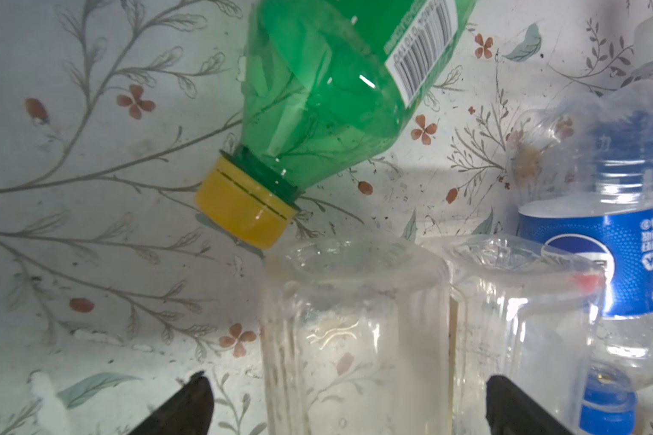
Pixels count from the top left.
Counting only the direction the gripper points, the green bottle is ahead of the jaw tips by 2.8 centimetres.
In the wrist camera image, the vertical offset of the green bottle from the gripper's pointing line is 9.6 centimetres up.
